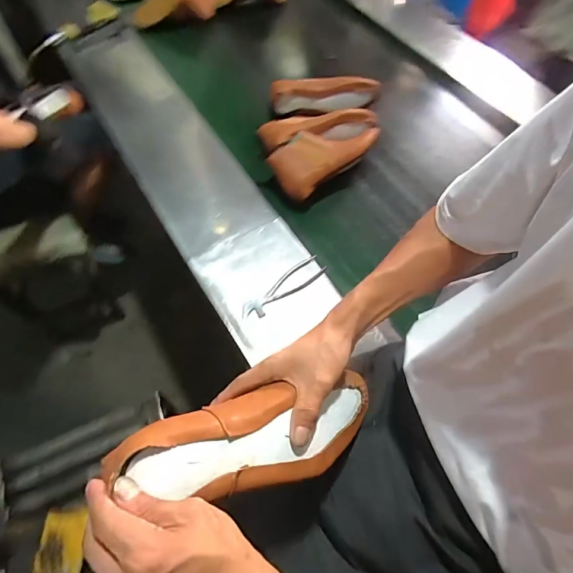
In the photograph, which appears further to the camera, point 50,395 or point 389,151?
point 50,395

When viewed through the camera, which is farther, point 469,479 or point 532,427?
point 469,479

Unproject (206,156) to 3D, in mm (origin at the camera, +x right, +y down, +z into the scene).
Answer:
(-231, -376, 1074)

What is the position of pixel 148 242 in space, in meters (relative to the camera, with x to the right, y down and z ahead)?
(-0.478, -0.153, 1.289)

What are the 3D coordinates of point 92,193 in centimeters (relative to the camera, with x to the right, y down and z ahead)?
(-56.4, -27.0, 107.9)

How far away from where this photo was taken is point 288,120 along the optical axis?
37.19 inches

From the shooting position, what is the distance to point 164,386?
131.6cm

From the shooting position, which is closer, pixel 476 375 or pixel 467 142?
pixel 476 375

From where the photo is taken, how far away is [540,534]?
0.29 meters

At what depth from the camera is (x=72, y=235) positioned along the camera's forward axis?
3.377ft

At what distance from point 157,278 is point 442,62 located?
1245 mm

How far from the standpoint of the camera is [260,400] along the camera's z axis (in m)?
0.39

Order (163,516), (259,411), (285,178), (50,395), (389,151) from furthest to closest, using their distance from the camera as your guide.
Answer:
(50,395)
(389,151)
(285,178)
(259,411)
(163,516)

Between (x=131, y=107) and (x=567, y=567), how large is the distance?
1412 mm

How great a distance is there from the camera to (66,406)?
1232mm

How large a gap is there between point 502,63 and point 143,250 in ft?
4.44

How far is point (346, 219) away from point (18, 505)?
106.8cm

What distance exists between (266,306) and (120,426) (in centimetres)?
64.2

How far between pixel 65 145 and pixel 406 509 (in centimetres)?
104.3

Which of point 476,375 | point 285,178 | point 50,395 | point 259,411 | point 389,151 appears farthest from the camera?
point 50,395

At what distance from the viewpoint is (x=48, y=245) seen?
100.0 cm

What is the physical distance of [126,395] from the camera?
1300 millimetres

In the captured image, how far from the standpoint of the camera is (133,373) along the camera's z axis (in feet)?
4.31
